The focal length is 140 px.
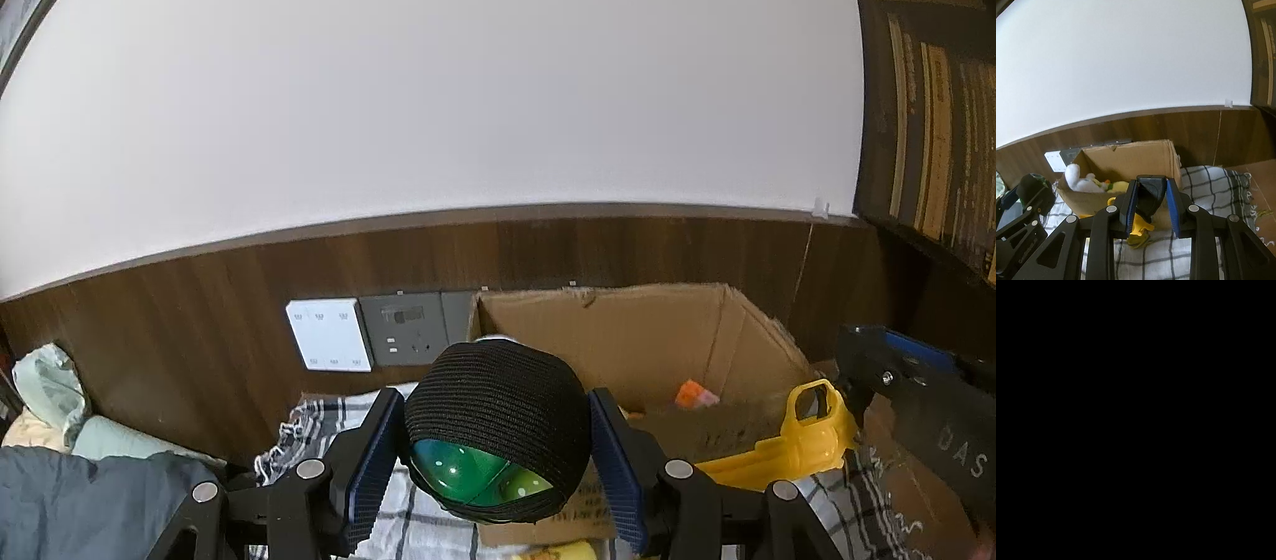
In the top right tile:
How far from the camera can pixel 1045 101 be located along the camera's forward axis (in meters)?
0.384

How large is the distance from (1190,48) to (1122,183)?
1.294ft

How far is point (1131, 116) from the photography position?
0.346 meters

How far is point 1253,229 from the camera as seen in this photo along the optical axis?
16.7 centimetres

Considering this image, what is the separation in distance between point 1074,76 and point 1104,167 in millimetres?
280

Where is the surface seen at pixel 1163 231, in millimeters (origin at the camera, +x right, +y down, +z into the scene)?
(55, 203, 249)

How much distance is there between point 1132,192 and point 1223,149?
375mm

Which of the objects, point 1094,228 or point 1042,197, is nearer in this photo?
point 1094,228

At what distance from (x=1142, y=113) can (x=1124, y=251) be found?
338 millimetres

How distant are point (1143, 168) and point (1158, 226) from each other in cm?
15.4

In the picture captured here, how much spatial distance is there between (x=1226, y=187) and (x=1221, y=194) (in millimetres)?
32

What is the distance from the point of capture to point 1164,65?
0.306m

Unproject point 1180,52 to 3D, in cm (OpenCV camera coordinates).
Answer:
(10.7, -22.7, 28.2)

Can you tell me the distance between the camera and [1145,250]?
0.219 meters

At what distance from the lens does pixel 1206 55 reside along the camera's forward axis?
27.2 centimetres

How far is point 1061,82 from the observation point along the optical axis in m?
0.350

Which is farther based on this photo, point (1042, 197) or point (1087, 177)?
point (1087, 177)

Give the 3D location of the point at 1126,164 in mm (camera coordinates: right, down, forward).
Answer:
(-23, 62, 346)

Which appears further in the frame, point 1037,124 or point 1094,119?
point 1037,124

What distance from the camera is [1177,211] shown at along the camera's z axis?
6.7 centimetres

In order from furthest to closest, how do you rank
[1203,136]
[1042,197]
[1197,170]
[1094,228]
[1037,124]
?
[1037,124] > [1197,170] > [1203,136] > [1042,197] > [1094,228]

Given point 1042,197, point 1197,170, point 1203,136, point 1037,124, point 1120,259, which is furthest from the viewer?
point 1037,124

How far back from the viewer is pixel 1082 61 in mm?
317
